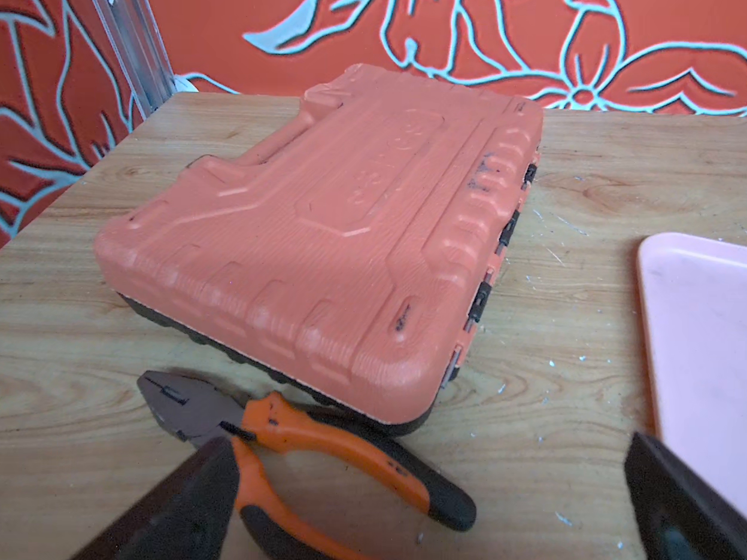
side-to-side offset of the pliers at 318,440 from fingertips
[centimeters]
Approximately 4.8 cm left.

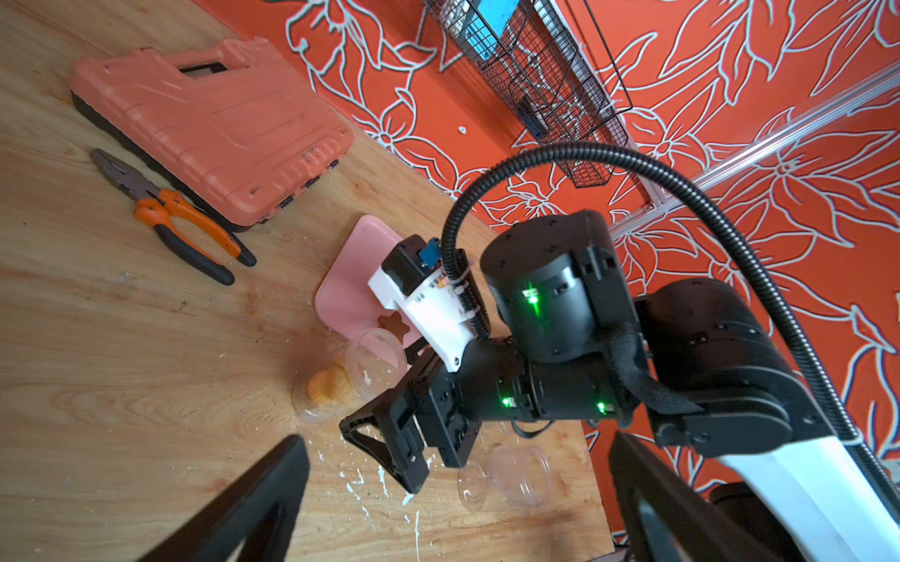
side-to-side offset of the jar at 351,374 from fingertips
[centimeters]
Approximately 9.5 cm left.

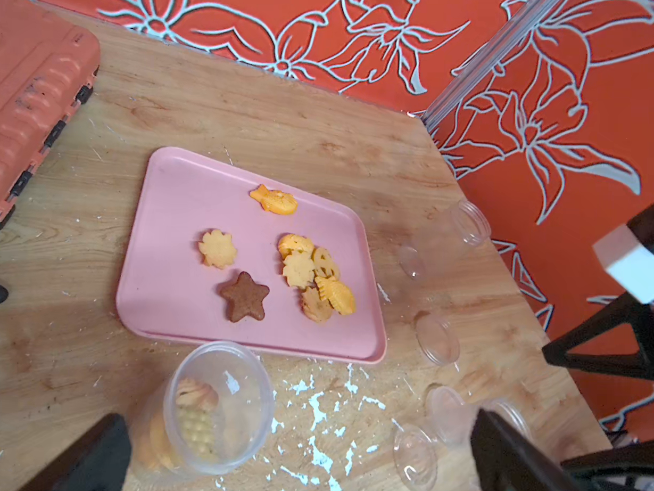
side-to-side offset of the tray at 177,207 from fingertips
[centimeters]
Approximately 13.4 cm left.

